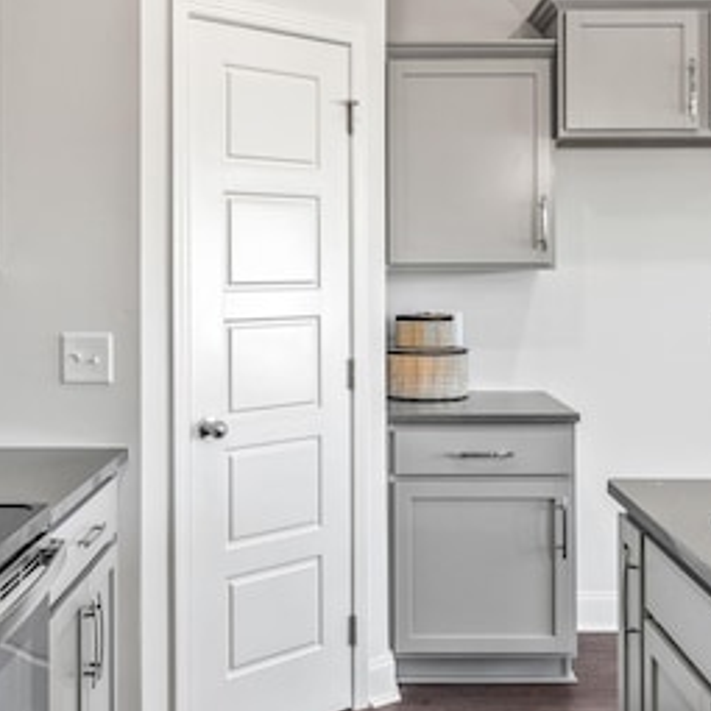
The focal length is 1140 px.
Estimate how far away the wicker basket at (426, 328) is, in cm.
386.7
